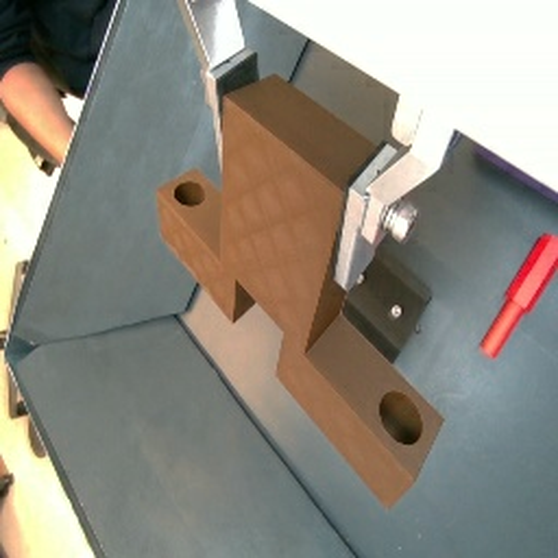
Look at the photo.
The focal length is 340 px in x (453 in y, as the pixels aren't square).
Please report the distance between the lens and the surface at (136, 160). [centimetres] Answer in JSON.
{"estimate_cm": 44.5}
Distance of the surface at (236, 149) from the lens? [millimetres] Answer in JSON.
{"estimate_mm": 137}
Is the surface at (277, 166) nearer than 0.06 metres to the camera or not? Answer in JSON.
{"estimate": false}
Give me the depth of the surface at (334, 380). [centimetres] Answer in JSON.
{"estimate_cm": 15.3}
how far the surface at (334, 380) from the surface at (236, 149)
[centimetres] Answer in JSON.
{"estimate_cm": 8.6}
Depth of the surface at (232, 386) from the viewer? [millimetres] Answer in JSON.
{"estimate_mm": 482}
